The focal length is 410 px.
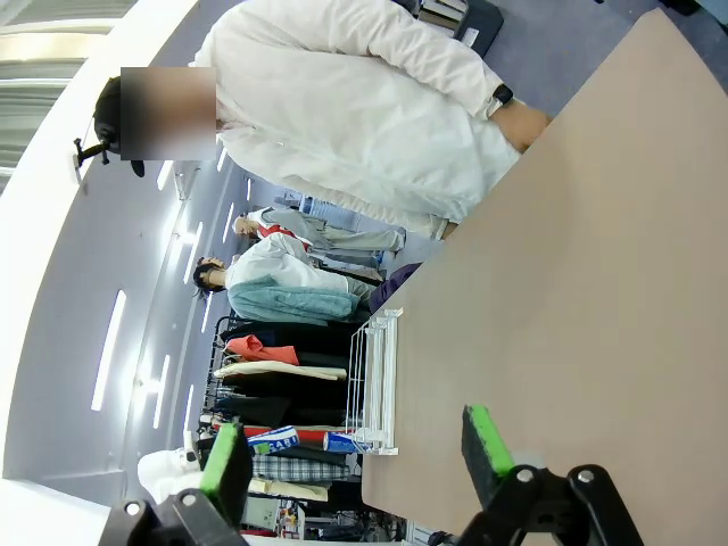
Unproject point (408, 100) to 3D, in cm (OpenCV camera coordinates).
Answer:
(8.8, -32.0, 66.7)

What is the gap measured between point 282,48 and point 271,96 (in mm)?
89

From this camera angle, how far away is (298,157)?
75.6cm

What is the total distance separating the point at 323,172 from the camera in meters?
0.763

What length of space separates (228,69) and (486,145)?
478mm

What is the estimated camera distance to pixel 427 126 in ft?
2.228

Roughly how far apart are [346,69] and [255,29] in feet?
0.594

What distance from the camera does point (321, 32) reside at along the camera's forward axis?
23.94 inches

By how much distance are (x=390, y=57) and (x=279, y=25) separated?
0.202 m

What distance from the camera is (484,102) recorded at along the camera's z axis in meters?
0.615

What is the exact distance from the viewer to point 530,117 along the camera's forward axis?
25.33 inches

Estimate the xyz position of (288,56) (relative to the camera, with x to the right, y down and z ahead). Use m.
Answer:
(-0.119, -0.394, 0.631)

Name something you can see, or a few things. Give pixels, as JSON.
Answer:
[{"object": "dispenser", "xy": [375, 380]}]

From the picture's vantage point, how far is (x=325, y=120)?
69.0 cm

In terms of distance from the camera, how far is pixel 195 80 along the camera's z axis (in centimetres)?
59.7
